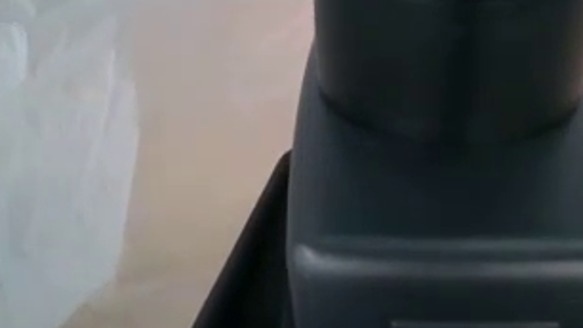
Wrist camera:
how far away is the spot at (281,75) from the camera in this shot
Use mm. 149 mm
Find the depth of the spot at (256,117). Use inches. 6.2 in
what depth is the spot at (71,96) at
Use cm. 11.3 cm
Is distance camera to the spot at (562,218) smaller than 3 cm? No
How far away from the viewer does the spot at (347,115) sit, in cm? 7.1 cm
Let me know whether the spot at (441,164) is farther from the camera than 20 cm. No
